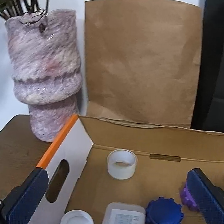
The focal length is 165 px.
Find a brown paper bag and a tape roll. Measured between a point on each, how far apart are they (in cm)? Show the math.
Brown paper bag: pixel (142, 58), depth ≈ 24.7 cm
Tape roll: pixel (122, 164), depth ≈ 25.2 cm
Difference in the image plane ≈ 17.0 cm
Depth difference = 25.2 - 24.7 = 0.5 cm
Straight-line distance = sqrt(difference in the image plane^2 + depth difference^2) = sqrt(17.0^2 + 0.5^2) = 17.0 cm
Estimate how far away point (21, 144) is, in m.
0.29
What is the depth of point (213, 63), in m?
0.21
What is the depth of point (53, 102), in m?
0.27
